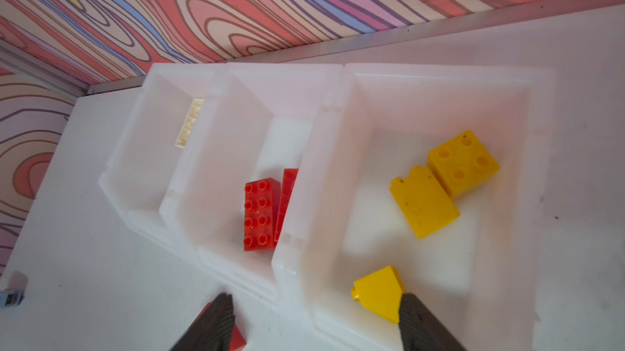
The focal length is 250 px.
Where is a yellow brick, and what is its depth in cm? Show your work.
Pixel: (429, 210)
Opposite edges: (402, 212), (442, 188)
Apparent size = √((442 - 402)² + (212 - 188)²) = 47 px
Physical size ≈ 3.2 cm
Distance from the camera = focal length × physical size / apparent size = 250 × 3.2 / 47 = 17.0 cm
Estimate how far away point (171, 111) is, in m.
0.324
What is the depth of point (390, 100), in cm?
19.0
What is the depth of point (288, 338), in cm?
22.2
